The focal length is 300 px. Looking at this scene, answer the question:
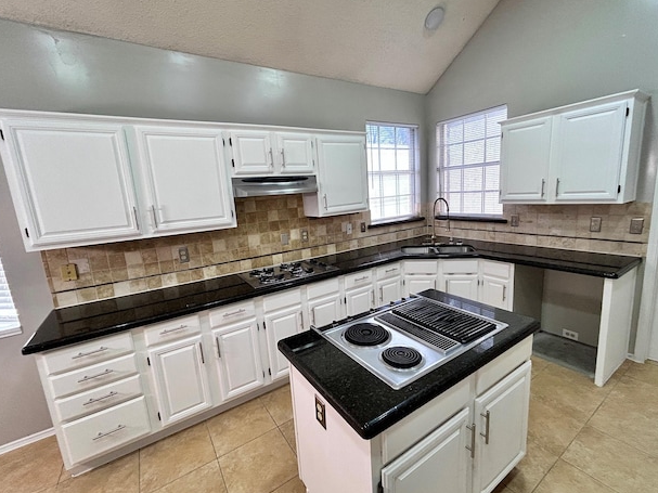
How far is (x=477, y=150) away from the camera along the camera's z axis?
3.49 metres

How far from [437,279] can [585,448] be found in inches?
65.8

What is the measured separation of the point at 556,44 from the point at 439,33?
1.07 metres

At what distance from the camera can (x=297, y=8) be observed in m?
2.34

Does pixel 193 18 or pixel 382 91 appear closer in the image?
pixel 193 18

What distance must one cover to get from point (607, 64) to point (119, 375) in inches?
170

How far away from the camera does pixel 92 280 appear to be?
220 centimetres

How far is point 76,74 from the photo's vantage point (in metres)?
2.02

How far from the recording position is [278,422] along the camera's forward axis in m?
2.22

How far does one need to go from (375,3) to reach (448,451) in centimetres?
317

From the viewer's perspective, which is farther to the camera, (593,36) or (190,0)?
(593,36)

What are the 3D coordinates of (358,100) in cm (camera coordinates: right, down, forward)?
(33, -164, 333)

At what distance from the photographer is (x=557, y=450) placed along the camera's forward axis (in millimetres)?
1794

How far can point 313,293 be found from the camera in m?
2.58

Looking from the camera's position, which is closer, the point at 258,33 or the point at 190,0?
the point at 190,0

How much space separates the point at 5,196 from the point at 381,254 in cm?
299

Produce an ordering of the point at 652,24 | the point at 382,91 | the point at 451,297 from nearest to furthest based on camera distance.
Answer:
the point at 451,297
the point at 652,24
the point at 382,91

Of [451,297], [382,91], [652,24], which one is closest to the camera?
[451,297]

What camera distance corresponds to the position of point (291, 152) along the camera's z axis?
255 centimetres

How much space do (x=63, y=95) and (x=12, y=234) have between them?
3.21 feet

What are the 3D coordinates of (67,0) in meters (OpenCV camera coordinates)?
(-1.59, -1.50, 1.83)

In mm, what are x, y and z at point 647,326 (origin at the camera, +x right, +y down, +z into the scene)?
(2708, 682, 2488)

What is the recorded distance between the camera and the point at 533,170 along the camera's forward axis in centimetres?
269
